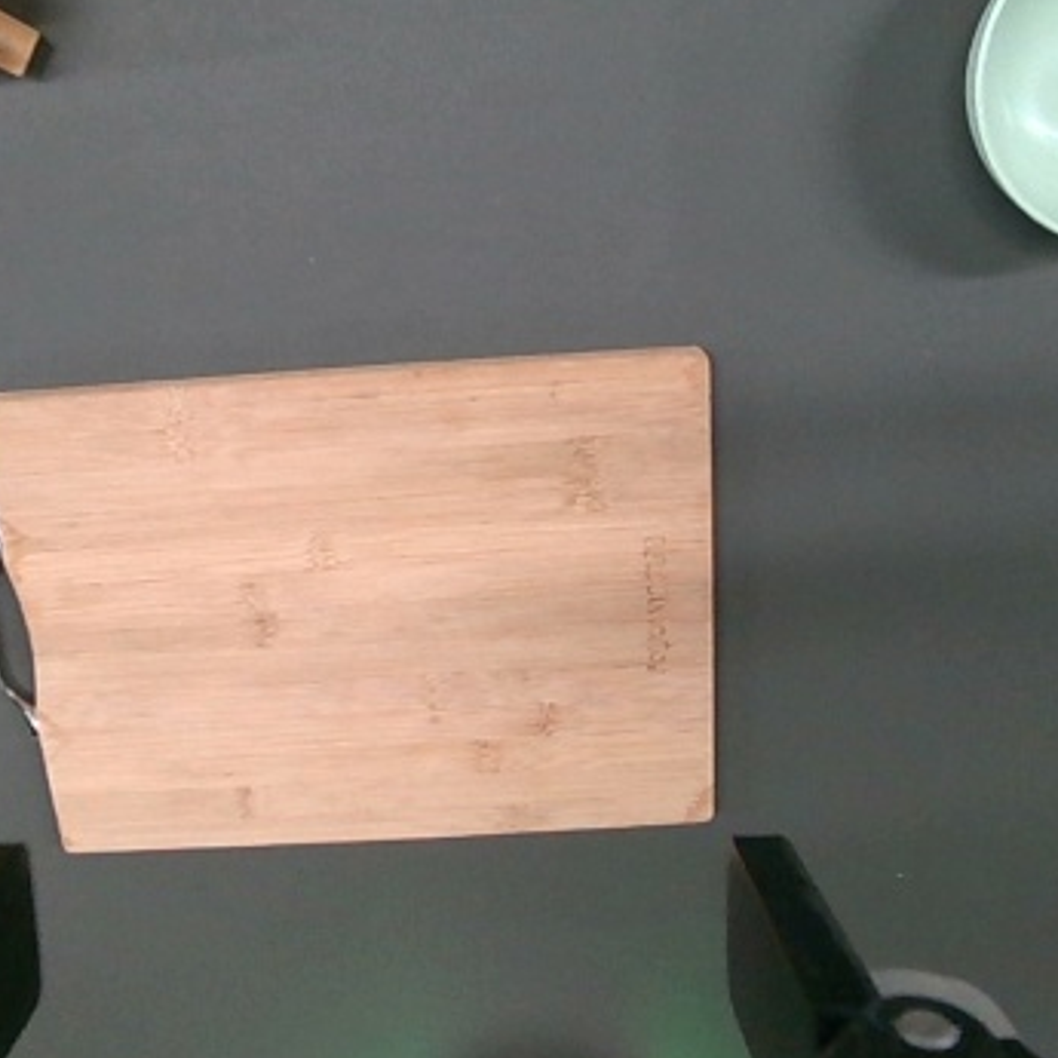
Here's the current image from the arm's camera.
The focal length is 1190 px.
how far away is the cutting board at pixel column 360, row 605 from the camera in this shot ~0.559 metres
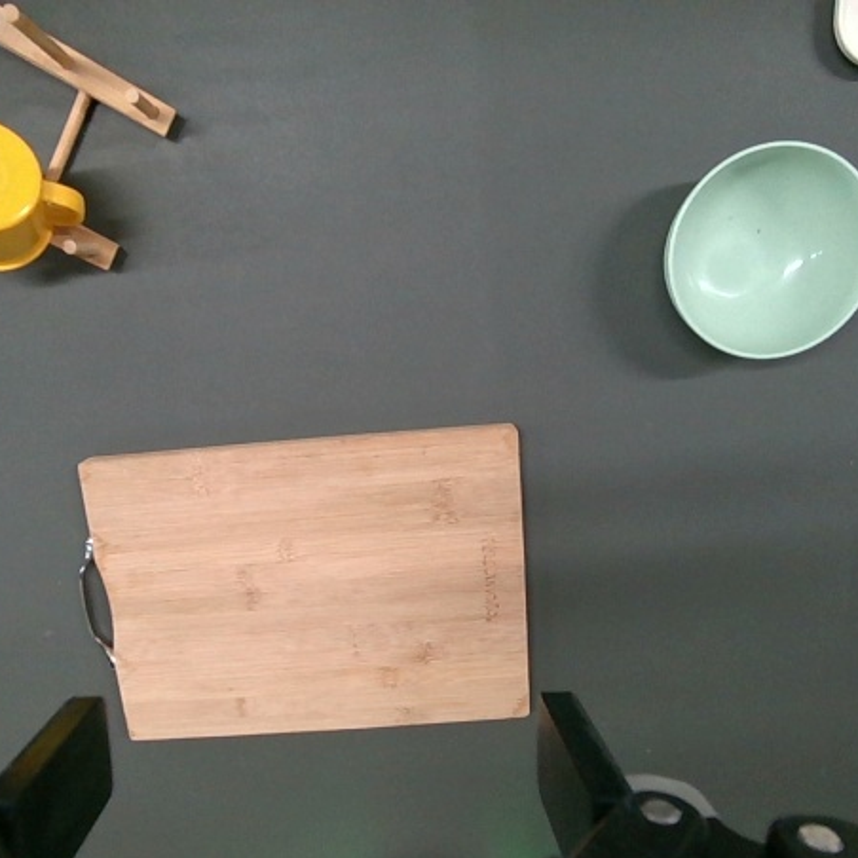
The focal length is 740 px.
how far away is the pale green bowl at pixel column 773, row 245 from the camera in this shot ~0.504 metres
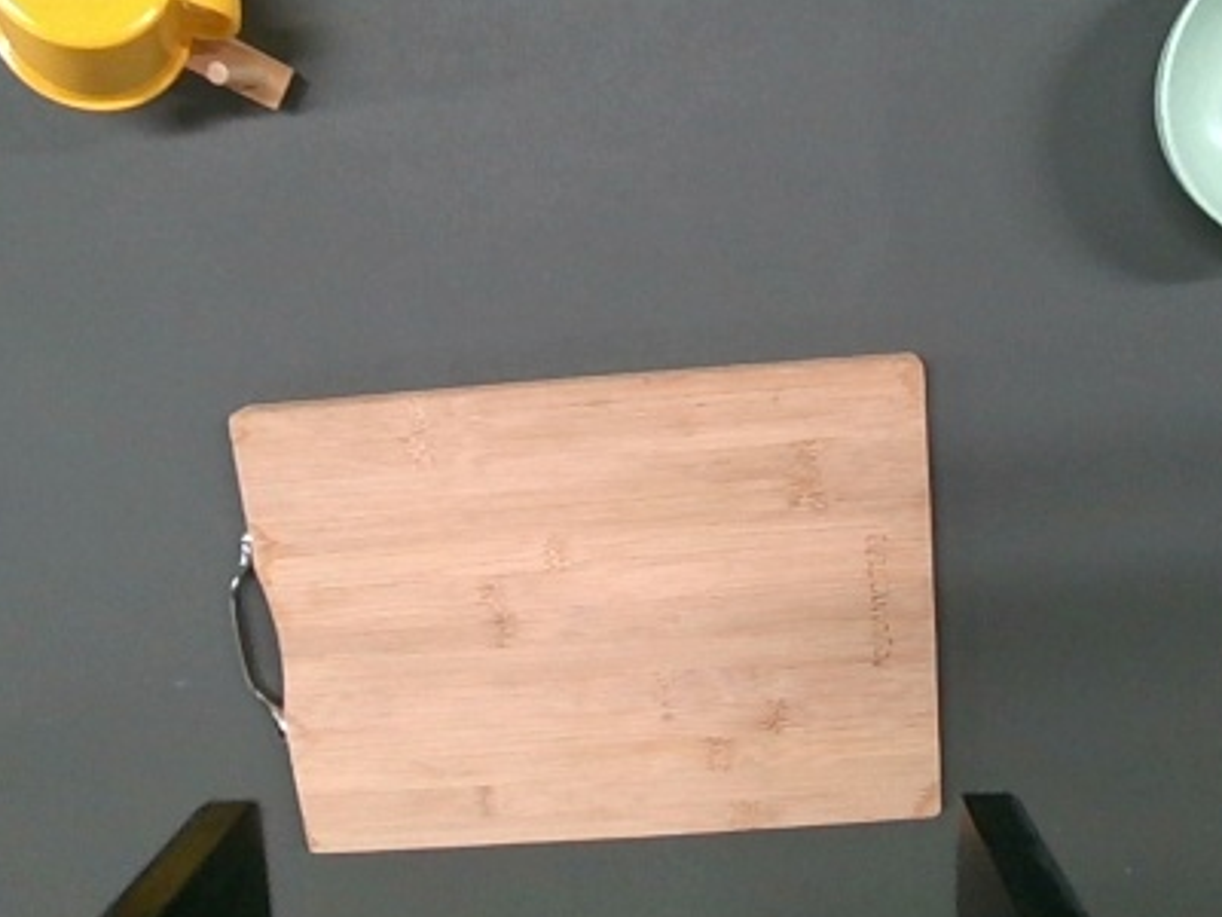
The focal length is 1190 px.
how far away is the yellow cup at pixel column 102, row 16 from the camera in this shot ~0.433 metres
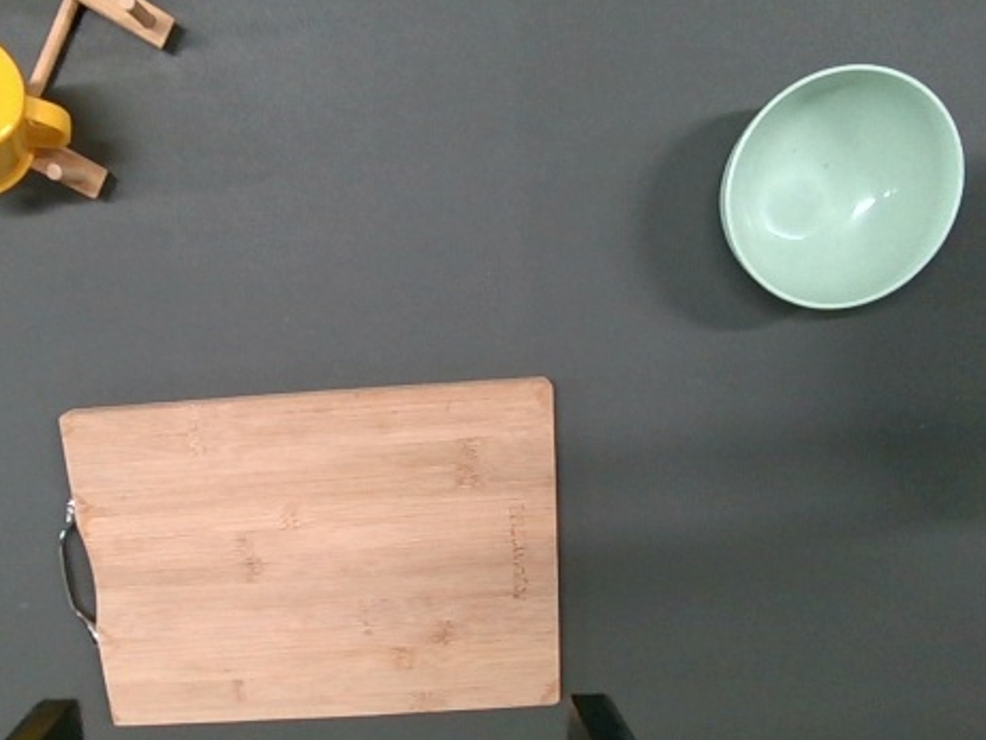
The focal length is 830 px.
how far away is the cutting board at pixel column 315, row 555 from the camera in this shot ~0.574 metres
